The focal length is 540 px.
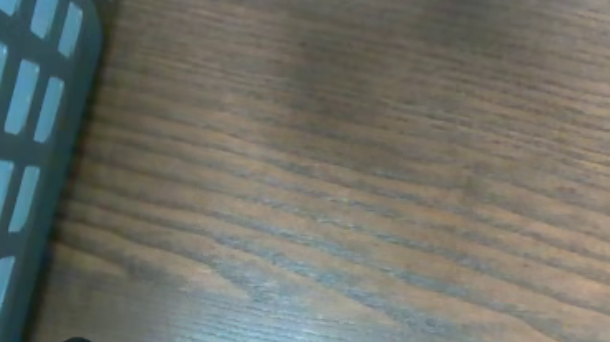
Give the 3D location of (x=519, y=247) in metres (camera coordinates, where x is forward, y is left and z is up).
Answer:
(0.251, -0.104, -0.037)

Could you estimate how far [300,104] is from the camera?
26.8 centimetres

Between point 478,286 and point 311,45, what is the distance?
0.14 m

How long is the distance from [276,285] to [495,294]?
0.10 meters

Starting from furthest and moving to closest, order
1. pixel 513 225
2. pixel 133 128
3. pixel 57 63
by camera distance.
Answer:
1. pixel 133 128
2. pixel 513 225
3. pixel 57 63

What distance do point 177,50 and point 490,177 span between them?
0.17 m

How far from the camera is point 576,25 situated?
0.26 metres

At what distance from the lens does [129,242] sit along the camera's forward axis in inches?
10.50

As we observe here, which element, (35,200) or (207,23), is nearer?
(35,200)

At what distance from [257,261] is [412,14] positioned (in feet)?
0.48

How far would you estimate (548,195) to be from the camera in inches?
9.94

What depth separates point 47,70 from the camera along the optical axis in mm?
212

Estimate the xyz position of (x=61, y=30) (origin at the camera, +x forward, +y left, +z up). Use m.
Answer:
(0.218, 0.094, 0.055)

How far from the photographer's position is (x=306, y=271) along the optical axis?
0.847 ft

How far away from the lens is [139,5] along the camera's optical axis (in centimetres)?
28.0

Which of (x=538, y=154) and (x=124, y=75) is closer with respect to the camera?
(x=538, y=154)

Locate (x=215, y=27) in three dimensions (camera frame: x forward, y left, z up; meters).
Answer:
(0.276, 0.044, 0.072)

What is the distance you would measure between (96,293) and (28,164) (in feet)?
0.26

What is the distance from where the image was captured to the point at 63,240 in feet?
0.88

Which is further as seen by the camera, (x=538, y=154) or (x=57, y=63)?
(x=538, y=154)

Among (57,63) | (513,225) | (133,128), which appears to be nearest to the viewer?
(57,63)

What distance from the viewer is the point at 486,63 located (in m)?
0.26

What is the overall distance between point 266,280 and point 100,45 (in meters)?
0.14
